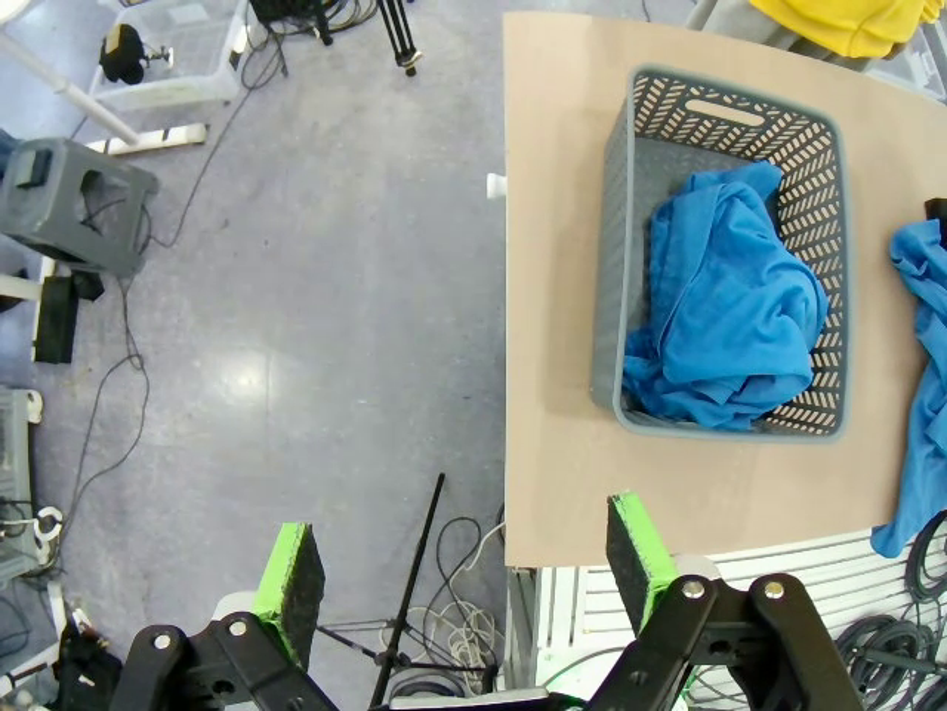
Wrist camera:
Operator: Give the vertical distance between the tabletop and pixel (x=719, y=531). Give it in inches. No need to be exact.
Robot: 0 inches
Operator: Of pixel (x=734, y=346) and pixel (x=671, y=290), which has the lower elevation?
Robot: pixel (x=671, y=290)
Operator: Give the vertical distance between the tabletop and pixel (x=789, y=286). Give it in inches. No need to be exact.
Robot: 6 inches
